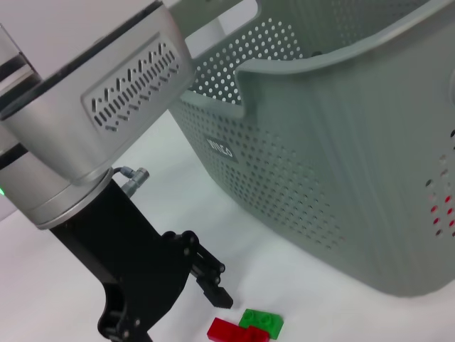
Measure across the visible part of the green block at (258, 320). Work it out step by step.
Real size ≈ 3.2 cm
Edge pixels: (243, 314), (280, 329)
Size in the image = √((280 − 243)² + (329 − 314)²) = 40 px
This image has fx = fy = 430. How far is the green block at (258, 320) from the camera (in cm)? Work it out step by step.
Distance from the camera = focal length × real size / size in the image = 430 × 3.2 / 40 = 34.4 cm
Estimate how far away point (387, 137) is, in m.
0.21
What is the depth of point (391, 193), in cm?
23.7
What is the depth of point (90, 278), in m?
0.49
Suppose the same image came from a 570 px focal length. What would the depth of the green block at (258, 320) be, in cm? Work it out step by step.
Distance from the camera = focal length × real size / size in the image = 570 × 3.2 / 40 = 45.6 cm
